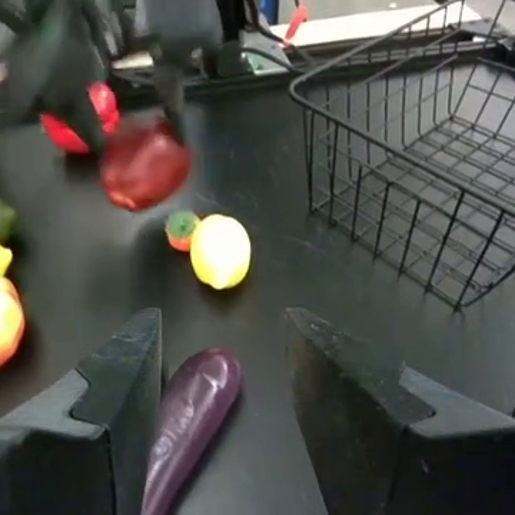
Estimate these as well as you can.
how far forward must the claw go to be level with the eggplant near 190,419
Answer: 13.7 centimetres
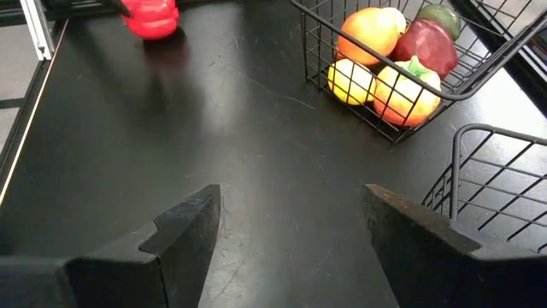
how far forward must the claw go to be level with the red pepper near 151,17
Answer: 37.6 centimetres
